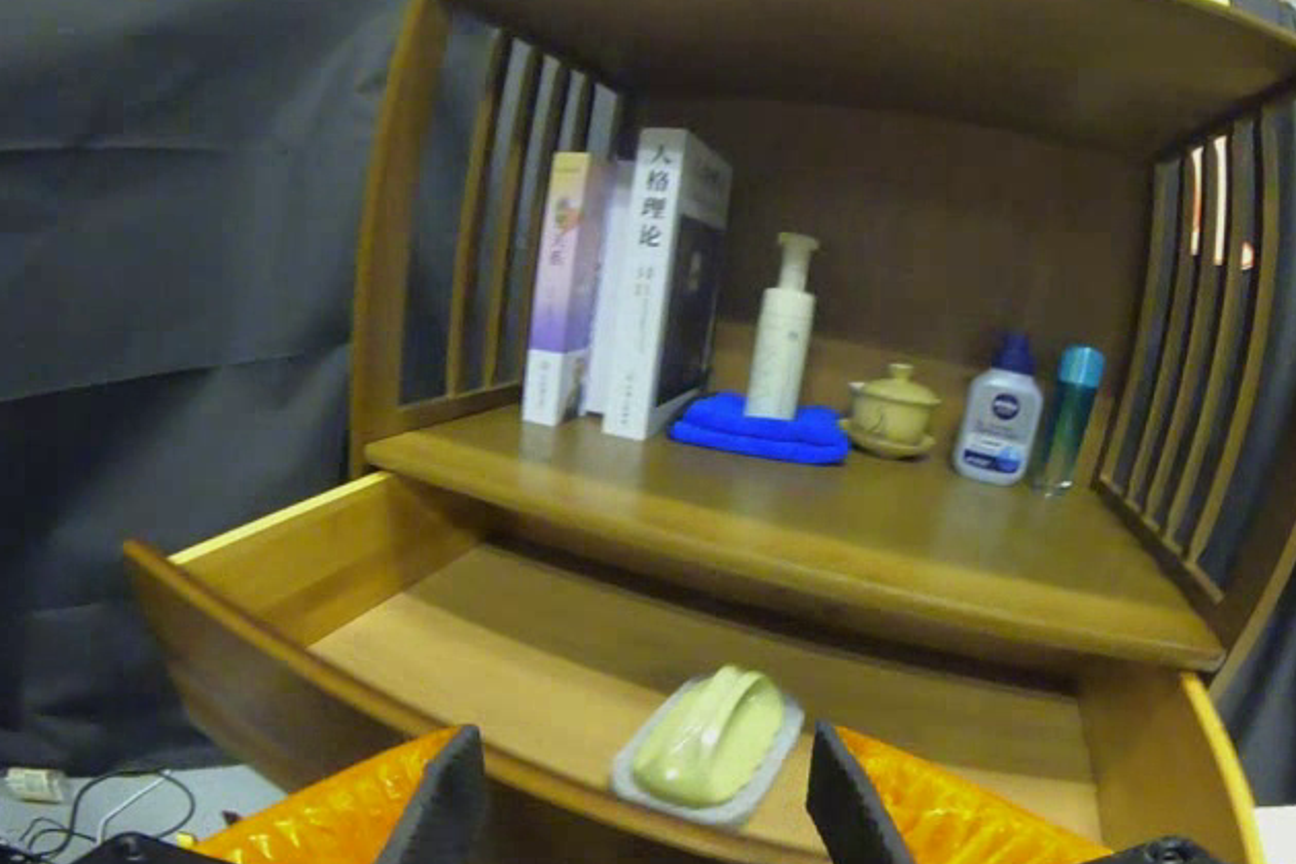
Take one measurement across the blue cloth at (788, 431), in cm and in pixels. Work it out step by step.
Physical size: about 12.6 cm
Edges: (682, 415), (847, 441)
Apparent size = sqrt((847 - 682)^2 + (441 - 415)^2) = 167 px
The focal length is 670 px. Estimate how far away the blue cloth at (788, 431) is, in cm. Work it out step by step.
Depth = focal length * physical size / apparent size = 670 * 12.6 / 167 = 50.6 cm
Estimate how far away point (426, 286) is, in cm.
91.9
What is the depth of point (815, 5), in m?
0.330
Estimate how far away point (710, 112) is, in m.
0.596
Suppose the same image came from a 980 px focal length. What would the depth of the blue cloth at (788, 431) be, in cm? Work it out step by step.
Depth = focal length * physical size / apparent size = 980 * 12.6 / 167 = 73.9 cm
